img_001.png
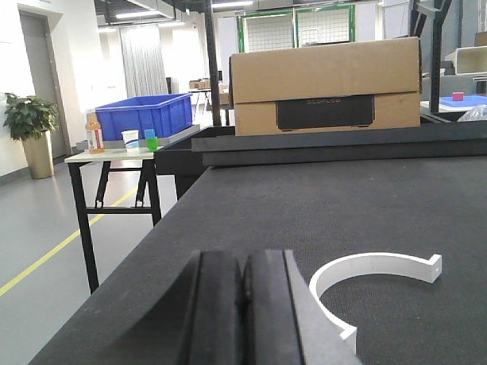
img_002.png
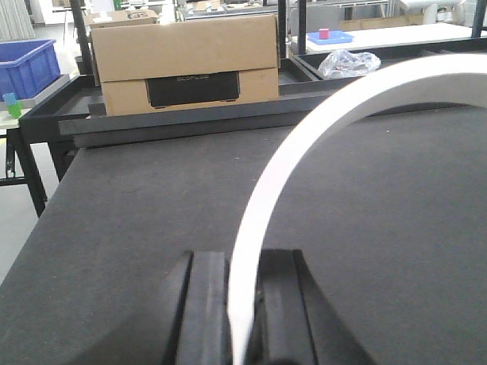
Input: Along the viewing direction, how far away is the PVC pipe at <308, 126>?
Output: 13.8cm
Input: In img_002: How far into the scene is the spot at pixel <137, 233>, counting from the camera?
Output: 69.0cm
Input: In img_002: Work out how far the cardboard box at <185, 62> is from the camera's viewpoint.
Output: 99.3cm
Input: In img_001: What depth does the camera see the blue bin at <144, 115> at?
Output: 161.1cm
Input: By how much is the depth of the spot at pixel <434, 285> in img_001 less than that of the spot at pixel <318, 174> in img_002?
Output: 39.9cm
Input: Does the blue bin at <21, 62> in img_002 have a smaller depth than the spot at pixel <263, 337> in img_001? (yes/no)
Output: no
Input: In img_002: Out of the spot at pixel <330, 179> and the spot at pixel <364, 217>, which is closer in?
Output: the spot at pixel <364, 217>
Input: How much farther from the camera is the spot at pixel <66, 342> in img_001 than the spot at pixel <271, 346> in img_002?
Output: 32.6cm
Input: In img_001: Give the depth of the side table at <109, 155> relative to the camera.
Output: 149.9cm
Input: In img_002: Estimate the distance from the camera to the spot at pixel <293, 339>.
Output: 7.7cm
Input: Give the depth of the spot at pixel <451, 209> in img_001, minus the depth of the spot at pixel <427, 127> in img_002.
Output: -37.3cm
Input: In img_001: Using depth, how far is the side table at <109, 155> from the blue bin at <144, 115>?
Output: 23.3cm
